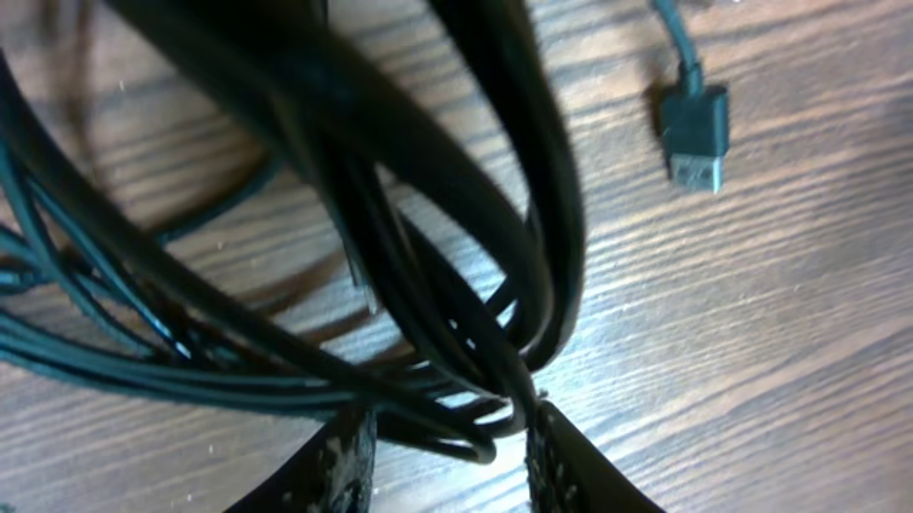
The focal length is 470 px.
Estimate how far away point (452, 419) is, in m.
0.147
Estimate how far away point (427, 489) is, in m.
0.174
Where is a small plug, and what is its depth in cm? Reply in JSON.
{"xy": [695, 104], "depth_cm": 11.6}
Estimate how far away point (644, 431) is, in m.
0.178
